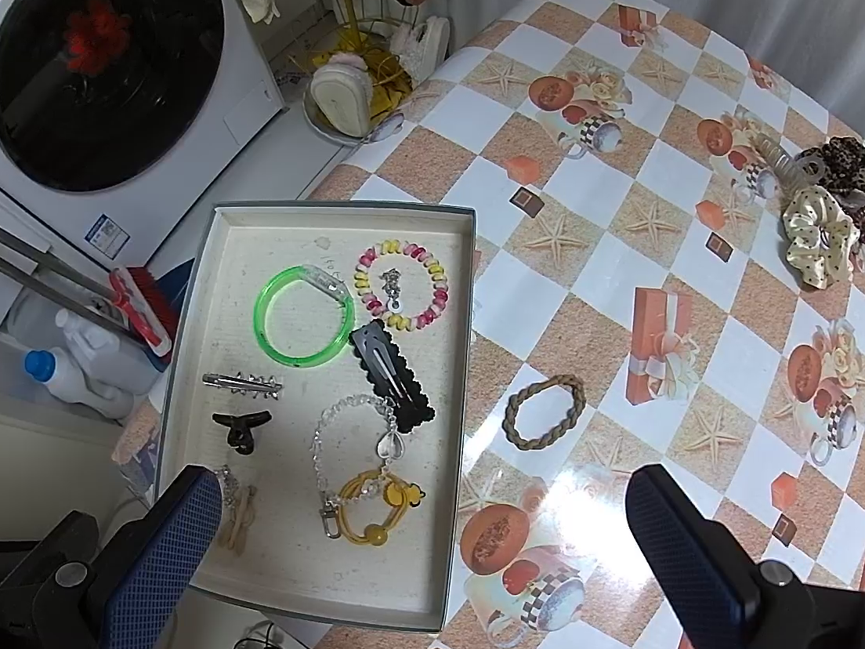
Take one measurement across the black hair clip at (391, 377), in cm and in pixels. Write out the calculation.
Real size ≈ 7.9 cm
Edge pixels: (362, 326), (418, 424)
Apparent size = sqrt((418 - 362)^2 + (424 - 326)^2) = 113 px
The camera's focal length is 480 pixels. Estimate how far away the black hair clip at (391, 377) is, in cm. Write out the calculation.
Distance from the camera = focal length * real size / apparent size = 480 * 7.9 / 113 = 33.6 cm
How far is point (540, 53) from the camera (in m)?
0.428
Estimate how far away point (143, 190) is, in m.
0.853
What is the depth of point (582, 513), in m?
0.305
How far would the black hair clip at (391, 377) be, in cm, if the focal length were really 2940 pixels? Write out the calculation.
Distance from the camera = focal length * real size / apparent size = 2940 * 7.9 / 113 = 205.5 cm
